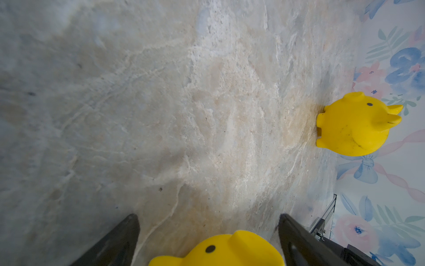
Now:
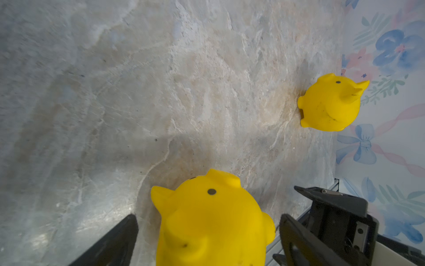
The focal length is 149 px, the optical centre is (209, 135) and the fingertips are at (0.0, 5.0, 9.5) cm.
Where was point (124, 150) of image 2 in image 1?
[110, 214]
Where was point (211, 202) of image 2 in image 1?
out of view
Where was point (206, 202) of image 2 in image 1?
out of view
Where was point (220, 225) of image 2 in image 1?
out of view
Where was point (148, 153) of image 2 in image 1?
[147, 211]
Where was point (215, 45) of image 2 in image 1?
[247, 49]
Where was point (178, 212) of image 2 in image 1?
out of view
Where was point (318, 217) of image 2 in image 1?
out of view
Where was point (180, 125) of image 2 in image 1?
[196, 162]
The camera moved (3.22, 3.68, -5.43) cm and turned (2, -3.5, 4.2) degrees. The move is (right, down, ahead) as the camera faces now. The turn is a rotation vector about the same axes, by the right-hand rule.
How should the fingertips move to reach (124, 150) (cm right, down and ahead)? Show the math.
Same point in image 1: (110, 214)
Lens distortion: small
Corrected for the turn = (110, 214) rotated by (-2, 3.5, -4.2) degrees = (127, 224)
Shift in y = 224 − 150 = 74 px
Pixels from centre = 224 − 135 = 89 px
Depth = (focal length × move down − pixels from centre × move ahead) / shift = (149 × 3.68 − 89 × (-5.43)) / 74 = (548.32 − (-483.27)) / 74 = 1031.59 / 74 = 13.9 cm
Right of the camera = (x − centre x) × depth / focal length = (124 − 209) × 13.9 / 149 = -7.9 cm
Down from the camera = (y − centre y) × depth / focal length = (150 − 135) × 13.9 / 149 = 1.4 cm
From the fingertips = (right, down, depth) − fingertips = (-7.9, 1.4, 13.9) − (0.0, 5.0, 9.5) = (-7.9, -3.6, 4.4) cm
Would the fingertips close on that exact spot? no
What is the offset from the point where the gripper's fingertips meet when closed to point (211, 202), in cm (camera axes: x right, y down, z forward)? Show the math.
Same point in image 1: out of view, so can't triangulate
Estimated depth ≈ 11.8 cm
Right of the camera ≈ 0.2 cm
Down from the camera ≈ 5.0 cm
From the fingertips = (right, down, depth) − fingertips = (0.2, 5.0, 11.8) − (0.0, 5.0, 9.5) = (0.2, 0.0, 2.3) cm
Would the fingertips close on that exact spot? no
